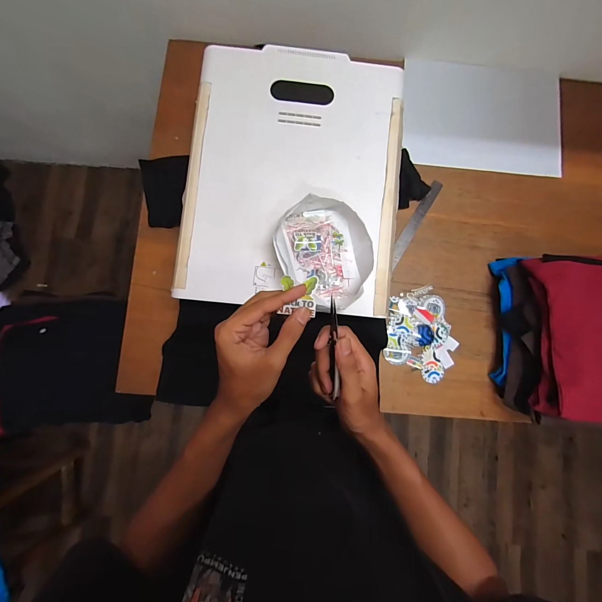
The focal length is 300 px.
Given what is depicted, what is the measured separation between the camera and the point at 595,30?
86.0 cm

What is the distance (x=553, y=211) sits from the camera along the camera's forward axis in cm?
76.5

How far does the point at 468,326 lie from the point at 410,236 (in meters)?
0.257

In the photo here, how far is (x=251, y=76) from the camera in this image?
0.593m

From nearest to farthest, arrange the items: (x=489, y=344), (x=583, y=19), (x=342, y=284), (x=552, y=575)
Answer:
(x=342, y=284) < (x=489, y=344) < (x=583, y=19) < (x=552, y=575)

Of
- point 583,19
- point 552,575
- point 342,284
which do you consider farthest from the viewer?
point 552,575

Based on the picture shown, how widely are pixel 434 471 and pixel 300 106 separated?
158.9 cm

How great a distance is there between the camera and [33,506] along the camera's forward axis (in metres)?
1.159

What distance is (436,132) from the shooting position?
3.045ft

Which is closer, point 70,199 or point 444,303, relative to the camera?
point 444,303

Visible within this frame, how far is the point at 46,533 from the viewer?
1.227 m

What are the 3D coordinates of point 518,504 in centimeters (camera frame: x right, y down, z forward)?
(104.1, 97.5, 145.7)

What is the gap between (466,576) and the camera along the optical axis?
329 mm

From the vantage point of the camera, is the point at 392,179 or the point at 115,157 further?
the point at 115,157

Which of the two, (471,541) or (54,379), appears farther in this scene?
(54,379)

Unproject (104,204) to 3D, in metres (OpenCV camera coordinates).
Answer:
(-1.013, -0.496, 1.563)

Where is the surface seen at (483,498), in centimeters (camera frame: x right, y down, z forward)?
(87.5, 94.7, 145.6)

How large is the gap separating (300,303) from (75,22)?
1.861 meters

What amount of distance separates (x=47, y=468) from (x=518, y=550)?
6.870ft

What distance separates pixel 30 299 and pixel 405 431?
5.289ft

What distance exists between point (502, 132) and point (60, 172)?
6.358ft

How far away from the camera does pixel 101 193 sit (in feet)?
5.107

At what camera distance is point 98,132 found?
159.8 centimetres
